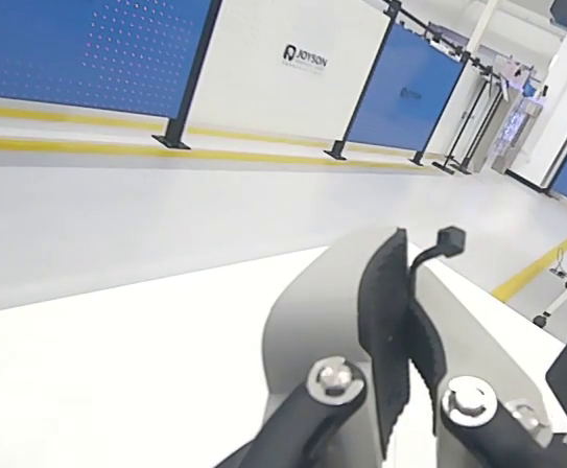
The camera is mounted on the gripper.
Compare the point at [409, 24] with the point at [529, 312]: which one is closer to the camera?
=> The point at [529, 312].
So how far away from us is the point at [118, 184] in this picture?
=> 2.14 m.
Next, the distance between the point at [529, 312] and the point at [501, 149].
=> 3.16 m.
